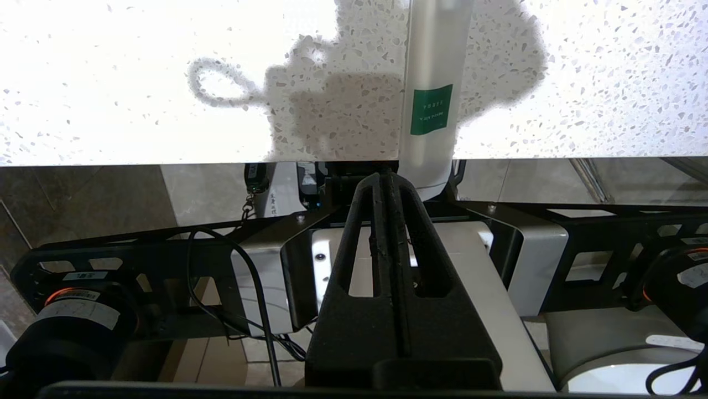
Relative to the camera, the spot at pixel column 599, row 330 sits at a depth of 127 cm.
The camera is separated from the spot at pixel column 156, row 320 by 42 cm.
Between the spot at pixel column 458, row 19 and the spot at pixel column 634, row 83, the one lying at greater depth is the spot at pixel column 634, row 83.
